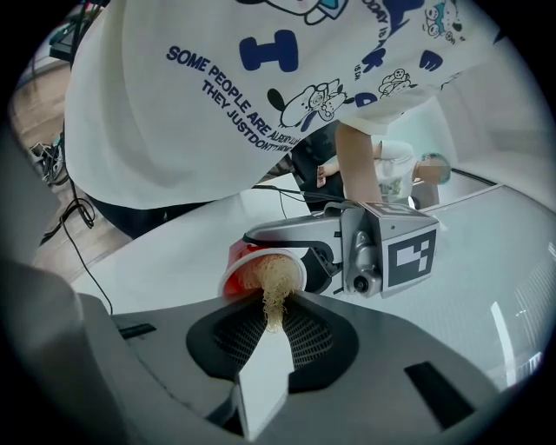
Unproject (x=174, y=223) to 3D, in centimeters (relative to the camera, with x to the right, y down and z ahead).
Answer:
(-19.7, 0.4, 20.9)

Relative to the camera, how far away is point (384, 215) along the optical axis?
9.3 cm

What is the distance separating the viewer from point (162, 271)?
0.175m

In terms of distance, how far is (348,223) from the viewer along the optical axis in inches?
4.58

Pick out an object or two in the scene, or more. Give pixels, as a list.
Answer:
- scrubber (274, 275)

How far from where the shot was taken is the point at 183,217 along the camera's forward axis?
0.225 m

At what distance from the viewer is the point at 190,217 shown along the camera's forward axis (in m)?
0.235

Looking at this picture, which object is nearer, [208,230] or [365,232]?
[365,232]

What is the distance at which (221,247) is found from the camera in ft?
0.873

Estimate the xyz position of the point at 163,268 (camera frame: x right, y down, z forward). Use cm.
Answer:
(-20.1, 8.3, 17.8)

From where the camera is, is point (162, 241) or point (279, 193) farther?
point (279, 193)

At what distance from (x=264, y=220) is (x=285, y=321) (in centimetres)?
29.8

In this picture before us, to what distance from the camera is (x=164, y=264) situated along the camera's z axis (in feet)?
0.595

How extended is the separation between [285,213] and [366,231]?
13.70 inches

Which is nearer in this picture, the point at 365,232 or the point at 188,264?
the point at 365,232

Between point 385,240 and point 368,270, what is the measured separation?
0.038 metres

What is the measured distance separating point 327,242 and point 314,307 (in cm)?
6.7

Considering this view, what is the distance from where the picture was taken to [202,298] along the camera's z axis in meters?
0.210
